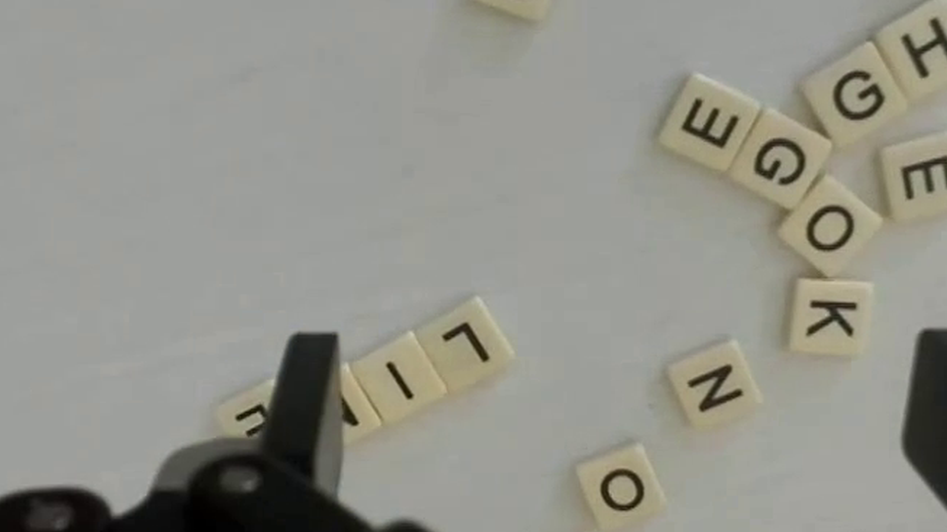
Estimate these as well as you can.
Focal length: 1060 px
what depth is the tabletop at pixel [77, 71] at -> approximately 25.3 centimetres
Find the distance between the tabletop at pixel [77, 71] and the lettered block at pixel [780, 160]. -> approximately 16.7 centimetres
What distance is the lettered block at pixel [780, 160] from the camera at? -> approximately 24.8 centimetres
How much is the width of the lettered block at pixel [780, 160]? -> approximately 1.9 centimetres
